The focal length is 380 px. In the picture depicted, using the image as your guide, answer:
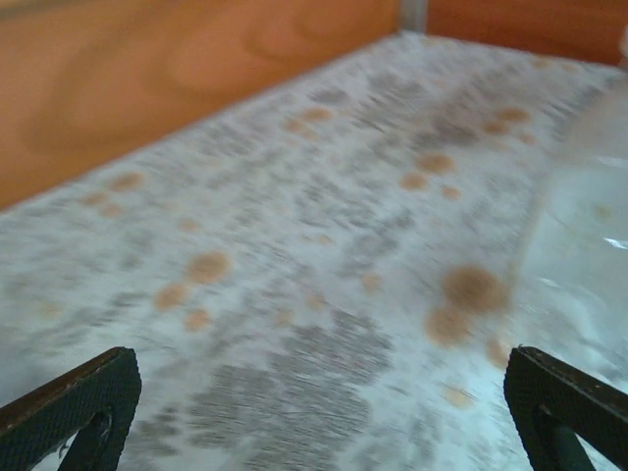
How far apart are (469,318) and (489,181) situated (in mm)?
171

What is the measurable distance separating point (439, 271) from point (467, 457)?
13.6 cm

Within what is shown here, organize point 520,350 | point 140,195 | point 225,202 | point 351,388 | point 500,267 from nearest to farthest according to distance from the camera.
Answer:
point 520,350, point 351,388, point 500,267, point 225,202, point 140,195

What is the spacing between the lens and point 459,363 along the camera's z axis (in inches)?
9.76

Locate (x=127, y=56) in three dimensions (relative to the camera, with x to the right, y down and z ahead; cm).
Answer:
(-24.7, -23.5, 49.9)

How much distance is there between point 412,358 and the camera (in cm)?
25.4

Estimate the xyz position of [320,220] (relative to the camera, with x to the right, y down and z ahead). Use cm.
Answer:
(0.5, -1.4, 36.8)

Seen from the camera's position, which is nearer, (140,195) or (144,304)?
(144,304)

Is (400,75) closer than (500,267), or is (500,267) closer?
(500,267)

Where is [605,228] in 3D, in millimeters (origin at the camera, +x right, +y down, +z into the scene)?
(244, -6, 318)

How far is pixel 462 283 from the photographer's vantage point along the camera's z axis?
0.29 metres

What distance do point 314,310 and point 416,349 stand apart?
79 millimetres

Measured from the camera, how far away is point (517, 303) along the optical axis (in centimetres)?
27.5

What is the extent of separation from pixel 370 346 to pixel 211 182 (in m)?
0.27

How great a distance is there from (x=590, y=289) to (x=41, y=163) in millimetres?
606

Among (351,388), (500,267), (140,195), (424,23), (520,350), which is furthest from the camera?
(424,23)

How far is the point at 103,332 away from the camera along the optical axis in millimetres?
300

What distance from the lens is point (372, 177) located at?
40.9 cm

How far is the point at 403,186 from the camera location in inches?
15.40

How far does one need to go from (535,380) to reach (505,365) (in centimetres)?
18.6

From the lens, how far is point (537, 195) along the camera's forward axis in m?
0.36

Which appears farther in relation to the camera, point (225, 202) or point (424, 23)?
point (424, 23)

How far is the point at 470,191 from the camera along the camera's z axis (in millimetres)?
372
